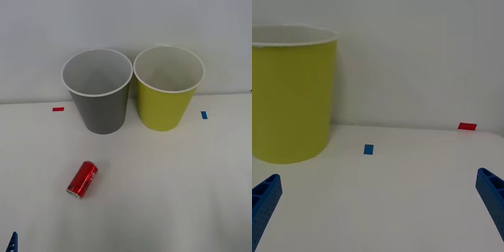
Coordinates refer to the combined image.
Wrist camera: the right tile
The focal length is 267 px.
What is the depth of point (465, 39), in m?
0.536
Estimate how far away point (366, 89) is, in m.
0.614
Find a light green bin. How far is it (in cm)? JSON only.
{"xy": [284, 94], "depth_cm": 44.5}
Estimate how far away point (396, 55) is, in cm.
57.0
